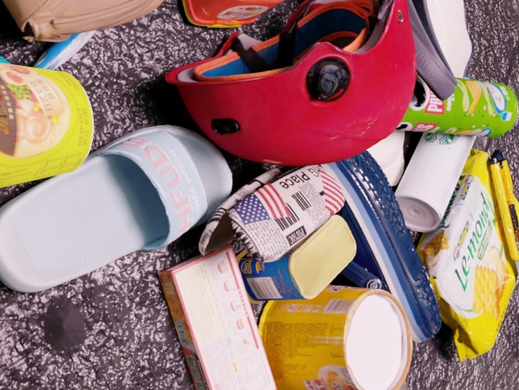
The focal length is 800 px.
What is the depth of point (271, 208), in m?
0.726
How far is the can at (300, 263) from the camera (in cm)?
80.6
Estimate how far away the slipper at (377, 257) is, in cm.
88.2
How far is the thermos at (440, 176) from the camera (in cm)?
101.9
